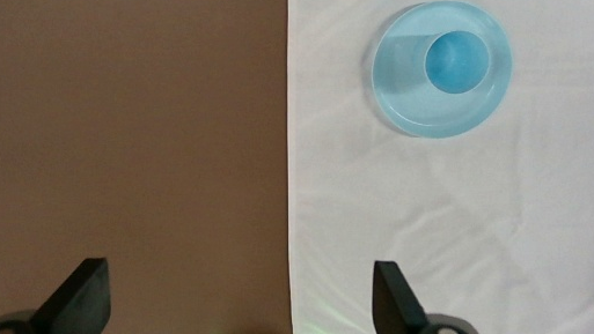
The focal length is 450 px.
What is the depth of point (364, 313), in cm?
70.2
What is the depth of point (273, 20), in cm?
59.8
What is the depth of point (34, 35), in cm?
61.1
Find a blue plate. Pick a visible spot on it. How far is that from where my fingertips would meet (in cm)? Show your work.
Where the fingertips would meet: pixel (240, 286), depth ≈ 16.4 cm
Blue plate: pixel (423, 111), depth ≈ 61.6 cm
Forward = object depth - fingertip depth = 61.6 - 16.4 = 45.2 cm
Right of the fingertips ≈ 22.2 cm
Down from the fingertips ≈ -7.0 cm
Distance = √(forward² + right² + down²) = √(45.2² + 22.2² + (-7.0)²) = 50.8 cm
